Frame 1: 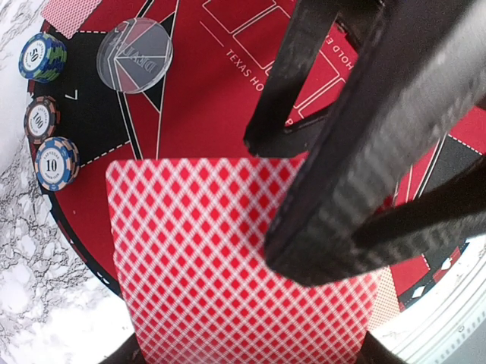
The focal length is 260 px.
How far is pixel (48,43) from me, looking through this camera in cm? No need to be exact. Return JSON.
{"result_cm": 14}
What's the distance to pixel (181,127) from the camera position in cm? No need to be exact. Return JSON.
{"result_cm": 18}
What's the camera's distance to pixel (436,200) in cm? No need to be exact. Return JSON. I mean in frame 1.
{"result_cm": 4}
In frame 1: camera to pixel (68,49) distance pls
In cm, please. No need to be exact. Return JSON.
{"result_cm": 16}
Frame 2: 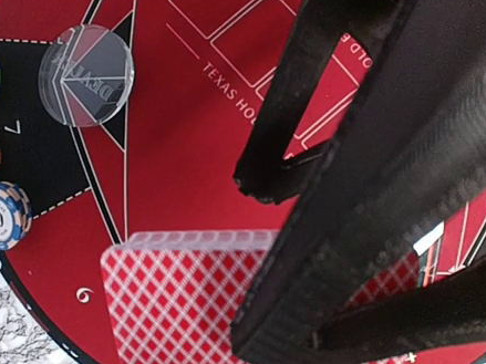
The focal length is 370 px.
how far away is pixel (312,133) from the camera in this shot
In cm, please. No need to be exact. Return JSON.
{"result_cm": 20}
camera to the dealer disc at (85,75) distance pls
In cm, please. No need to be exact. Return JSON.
{"result_cm": 20}
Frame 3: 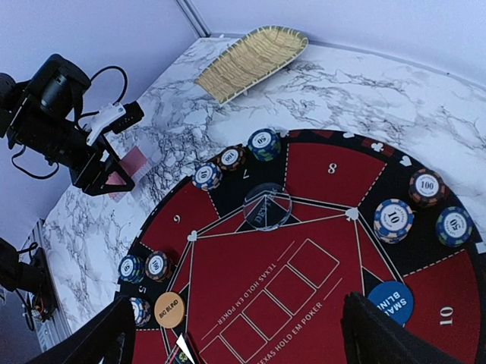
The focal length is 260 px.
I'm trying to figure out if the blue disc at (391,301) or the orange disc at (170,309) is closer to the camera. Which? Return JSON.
{"result": "blue disc"}
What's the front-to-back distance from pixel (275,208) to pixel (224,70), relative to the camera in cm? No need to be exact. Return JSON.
{"result_cm": 18}
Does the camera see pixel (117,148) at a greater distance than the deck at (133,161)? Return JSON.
{"result": true}
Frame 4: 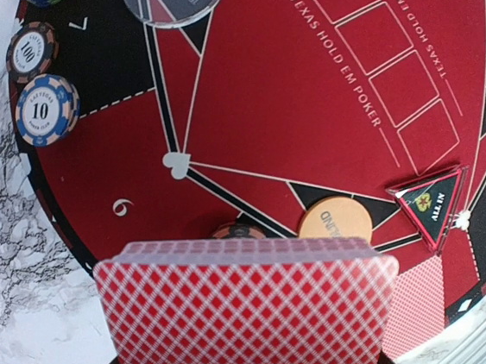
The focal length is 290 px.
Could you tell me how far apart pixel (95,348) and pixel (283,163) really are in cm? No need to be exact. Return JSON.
{"result_cm": 20}
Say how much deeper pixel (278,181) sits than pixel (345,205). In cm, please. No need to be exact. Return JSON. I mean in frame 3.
{"result_cm": 6}
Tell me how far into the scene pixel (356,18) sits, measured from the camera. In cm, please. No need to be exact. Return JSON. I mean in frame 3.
{"result_cm": 36}
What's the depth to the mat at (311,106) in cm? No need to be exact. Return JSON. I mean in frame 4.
{"result_cm": 16}
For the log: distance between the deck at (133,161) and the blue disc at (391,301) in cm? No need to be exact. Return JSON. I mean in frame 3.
{"result_cm": 42}
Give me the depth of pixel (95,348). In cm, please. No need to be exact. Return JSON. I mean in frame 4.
{"result_cm": 18}
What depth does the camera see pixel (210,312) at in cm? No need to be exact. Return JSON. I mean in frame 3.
{"result_cm": 28}
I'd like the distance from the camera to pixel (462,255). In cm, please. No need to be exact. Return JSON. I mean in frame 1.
{"result_cm": 20}
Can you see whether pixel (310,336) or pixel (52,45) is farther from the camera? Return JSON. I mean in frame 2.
{"result": "pixel (52,45)"}
